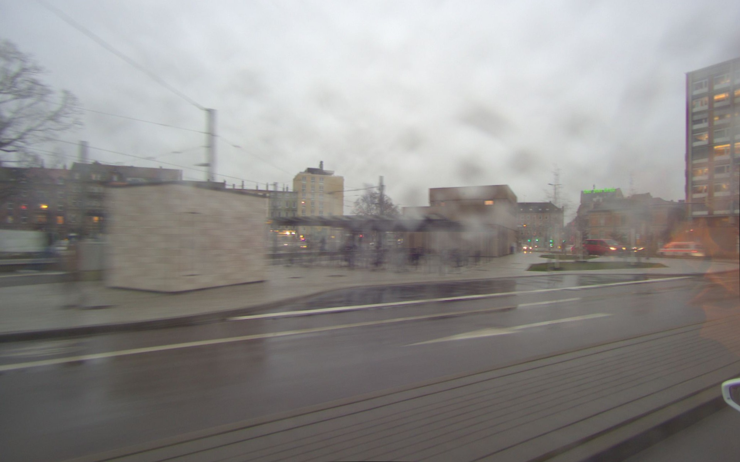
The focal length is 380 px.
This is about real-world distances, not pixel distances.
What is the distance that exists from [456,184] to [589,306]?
37.4 metres

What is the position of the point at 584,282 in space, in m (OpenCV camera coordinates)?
(7.42, 1.62, 13.28)

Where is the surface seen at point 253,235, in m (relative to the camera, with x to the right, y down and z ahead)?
(-3.95, 0.05, 12.58)

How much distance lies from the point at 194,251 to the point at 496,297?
8243 millimetres

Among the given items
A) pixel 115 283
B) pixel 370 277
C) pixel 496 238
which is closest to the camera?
pixel 115 283

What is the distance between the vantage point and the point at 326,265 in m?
19.0

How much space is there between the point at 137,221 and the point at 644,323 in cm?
1192

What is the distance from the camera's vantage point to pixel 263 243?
13057 millimetres

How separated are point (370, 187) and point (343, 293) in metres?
3.50

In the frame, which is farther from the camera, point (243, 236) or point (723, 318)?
point (243, 236)

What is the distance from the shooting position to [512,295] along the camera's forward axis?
10.2 meters

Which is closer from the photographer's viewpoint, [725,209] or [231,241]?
[231,241]

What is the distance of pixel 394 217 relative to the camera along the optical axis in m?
17.3

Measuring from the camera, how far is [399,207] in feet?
124

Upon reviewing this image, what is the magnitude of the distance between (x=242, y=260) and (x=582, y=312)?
9583 millimetres

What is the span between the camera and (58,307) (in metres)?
7.72

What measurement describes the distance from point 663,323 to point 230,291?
10615 millimetres

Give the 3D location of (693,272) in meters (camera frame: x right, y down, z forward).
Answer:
(14.62, 1.67, 17.27)

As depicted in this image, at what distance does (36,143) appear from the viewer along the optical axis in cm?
3852

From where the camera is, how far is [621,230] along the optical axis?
232ft

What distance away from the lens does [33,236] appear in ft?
94.3

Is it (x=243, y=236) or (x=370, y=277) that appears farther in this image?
(x=370, y=277)

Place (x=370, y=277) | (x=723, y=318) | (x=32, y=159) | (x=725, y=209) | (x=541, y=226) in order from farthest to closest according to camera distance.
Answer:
(x=725, y=209) → (x=32, y=159) → (x=541, y=226) → (x=370, y=277) → (x=723, y=318)
